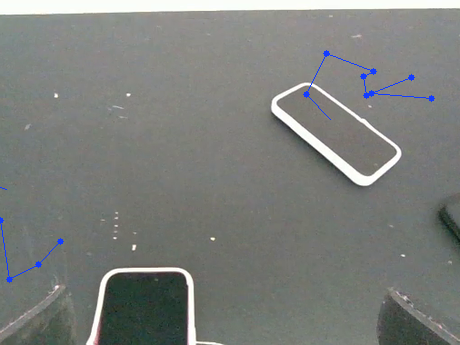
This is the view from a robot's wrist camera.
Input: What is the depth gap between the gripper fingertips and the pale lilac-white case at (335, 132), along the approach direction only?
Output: 338 millimeters
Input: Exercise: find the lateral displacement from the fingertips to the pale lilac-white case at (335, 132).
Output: 126 millimeters right
